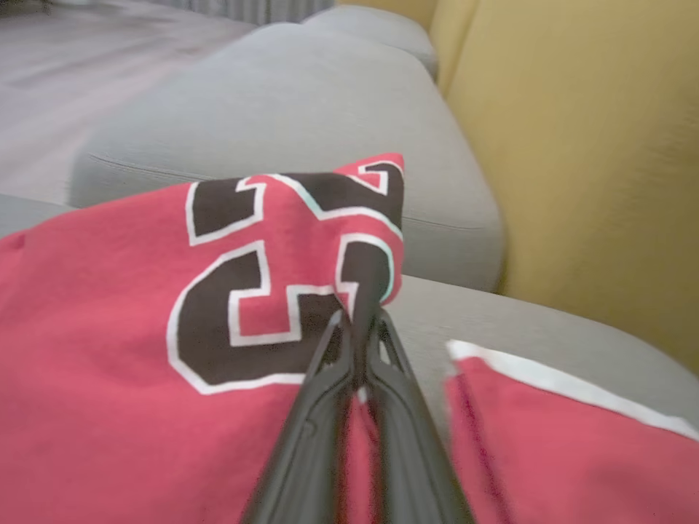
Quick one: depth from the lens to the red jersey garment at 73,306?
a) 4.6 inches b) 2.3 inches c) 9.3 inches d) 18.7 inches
a
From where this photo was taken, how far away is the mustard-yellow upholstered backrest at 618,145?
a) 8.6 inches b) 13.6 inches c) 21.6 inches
b
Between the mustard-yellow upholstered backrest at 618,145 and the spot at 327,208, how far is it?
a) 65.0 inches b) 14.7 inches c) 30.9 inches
b
